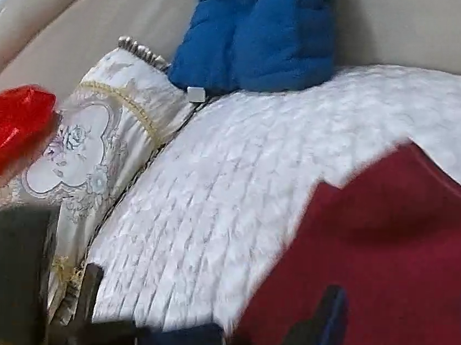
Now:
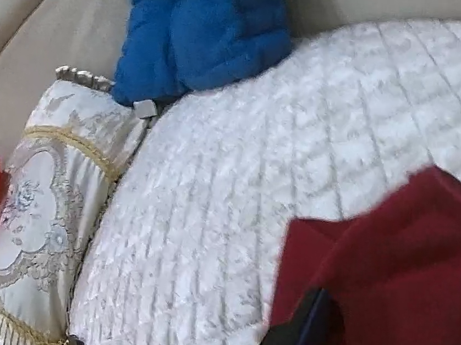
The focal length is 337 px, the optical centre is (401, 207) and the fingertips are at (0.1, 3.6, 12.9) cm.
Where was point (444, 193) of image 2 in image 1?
[418, 164]
